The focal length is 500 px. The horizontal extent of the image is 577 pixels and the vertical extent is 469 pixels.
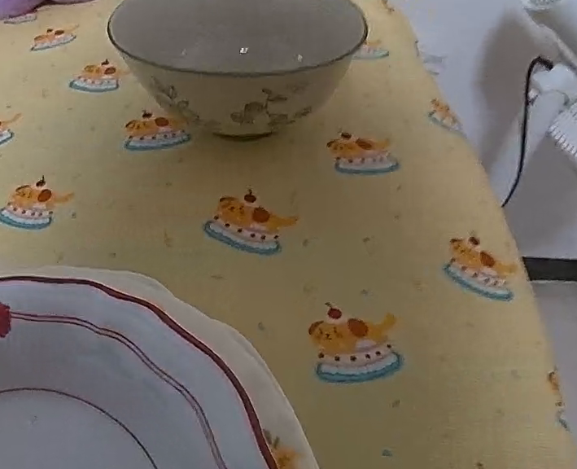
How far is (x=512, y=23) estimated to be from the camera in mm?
593

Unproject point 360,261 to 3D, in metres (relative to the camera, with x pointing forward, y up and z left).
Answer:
(0.231, -0.011, -0.033)

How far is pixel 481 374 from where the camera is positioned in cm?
20.2

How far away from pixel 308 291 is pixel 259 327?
2.8 cm

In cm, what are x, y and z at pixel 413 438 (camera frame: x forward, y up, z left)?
(18.2, -7.6, -5.2)

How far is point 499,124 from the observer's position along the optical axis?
73.3cm

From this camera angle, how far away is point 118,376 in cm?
14.6

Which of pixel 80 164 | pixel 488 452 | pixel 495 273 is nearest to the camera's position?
pixel 488 452

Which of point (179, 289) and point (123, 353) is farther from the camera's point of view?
point (179, 289)

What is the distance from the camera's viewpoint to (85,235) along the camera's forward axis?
231 mm

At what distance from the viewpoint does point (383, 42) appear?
35.9 cm

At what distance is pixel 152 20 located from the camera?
0.846 ft

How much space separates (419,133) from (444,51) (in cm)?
40.9

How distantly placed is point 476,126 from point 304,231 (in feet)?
1.97

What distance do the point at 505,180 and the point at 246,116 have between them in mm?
474

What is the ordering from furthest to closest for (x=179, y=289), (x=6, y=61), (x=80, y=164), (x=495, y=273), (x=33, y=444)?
(x=6, y=61) > (x=80, y=164) > (x=495, y=273) > (x=179, y=289) > (x=33, y=444)

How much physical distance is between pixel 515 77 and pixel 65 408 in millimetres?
727

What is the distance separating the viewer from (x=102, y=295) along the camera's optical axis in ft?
0.49

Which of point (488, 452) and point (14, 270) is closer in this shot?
point (488, 452)

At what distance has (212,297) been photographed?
0.700 ft

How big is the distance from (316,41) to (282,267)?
0.13 metres

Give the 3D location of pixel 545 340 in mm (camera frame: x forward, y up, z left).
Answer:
(218, -41, -127)
